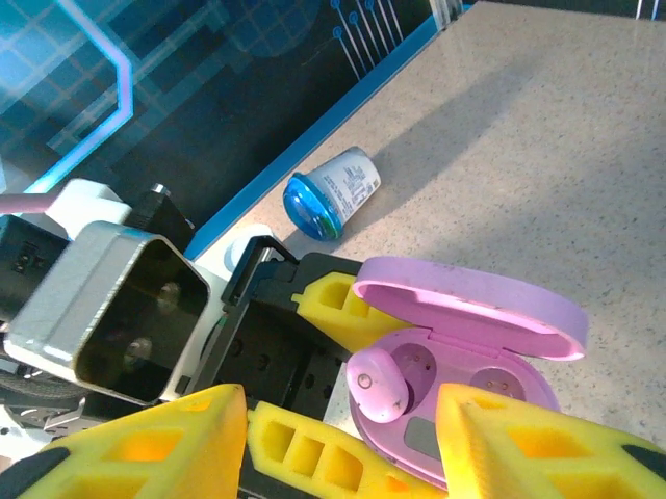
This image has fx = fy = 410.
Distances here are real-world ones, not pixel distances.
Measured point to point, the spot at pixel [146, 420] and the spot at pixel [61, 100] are 57.7 cm apart.
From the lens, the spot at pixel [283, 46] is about 62.3 cm away.
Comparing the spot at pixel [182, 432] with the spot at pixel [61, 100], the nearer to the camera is the spot at pixel [182, 432].
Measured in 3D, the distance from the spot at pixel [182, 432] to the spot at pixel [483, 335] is 8.6 cm.
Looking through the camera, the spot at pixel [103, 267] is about 10.3 cm away.
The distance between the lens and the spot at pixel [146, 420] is 7.3 cm.
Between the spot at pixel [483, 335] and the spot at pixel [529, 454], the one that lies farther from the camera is the spot at pixel [483, 335].
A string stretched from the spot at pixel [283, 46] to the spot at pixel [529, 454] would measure 66.6 cm.
